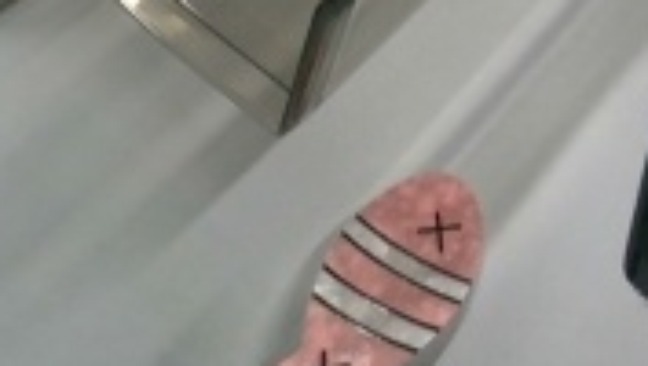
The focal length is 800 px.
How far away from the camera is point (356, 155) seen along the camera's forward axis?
14.9 centimetres

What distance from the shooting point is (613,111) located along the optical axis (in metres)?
0.161

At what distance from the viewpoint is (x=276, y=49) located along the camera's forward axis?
10.3cm

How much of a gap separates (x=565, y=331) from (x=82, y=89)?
9.7 centimetres

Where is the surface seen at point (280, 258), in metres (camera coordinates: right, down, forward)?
(-0.008, 0.013, 0.137)

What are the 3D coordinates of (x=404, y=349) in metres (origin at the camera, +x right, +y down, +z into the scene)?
(0.012, 0.026, 0.125)

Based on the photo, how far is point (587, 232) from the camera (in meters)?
0.147

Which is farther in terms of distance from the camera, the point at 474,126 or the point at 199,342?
the point at 474,126

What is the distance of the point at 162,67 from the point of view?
0.504 feet

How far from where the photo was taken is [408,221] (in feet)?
0.454

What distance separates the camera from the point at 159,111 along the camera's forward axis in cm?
14.9

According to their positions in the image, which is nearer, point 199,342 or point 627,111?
point 199,342

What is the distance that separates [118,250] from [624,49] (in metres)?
0.110

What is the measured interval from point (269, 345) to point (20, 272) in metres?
0.044

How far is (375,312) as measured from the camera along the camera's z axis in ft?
0.415

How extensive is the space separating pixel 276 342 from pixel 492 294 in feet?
0.124

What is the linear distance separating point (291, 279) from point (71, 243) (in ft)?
0.126

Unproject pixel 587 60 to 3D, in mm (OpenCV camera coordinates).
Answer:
(53, -25, 167)

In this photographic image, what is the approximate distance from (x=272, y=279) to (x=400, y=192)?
0.028 m

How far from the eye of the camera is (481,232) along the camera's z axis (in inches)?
5.63
